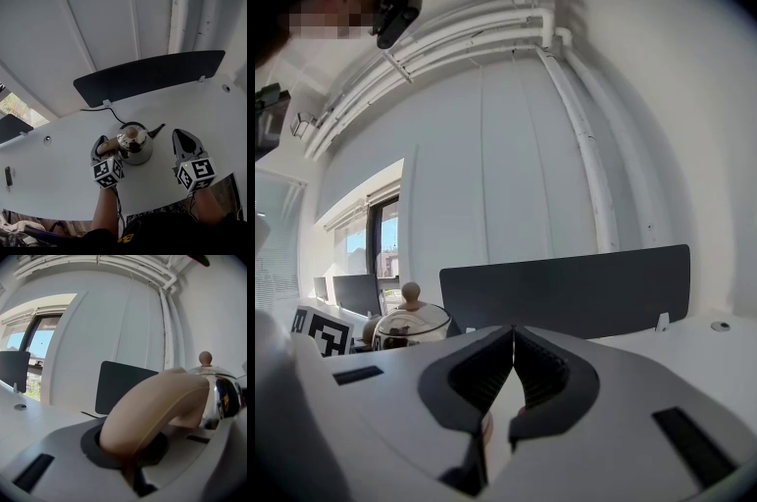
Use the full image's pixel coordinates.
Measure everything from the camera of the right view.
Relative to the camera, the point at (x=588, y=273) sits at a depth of thirty-four centimetres.
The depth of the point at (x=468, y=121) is seventy-five centimetres.
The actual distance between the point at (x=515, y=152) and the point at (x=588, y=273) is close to sixty-eight centimetres.
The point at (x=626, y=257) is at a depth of thirty-two centimetres.
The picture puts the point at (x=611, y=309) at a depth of thirty-two centimetres.
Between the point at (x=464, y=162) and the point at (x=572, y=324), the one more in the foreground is the point at (x=572, y=324).
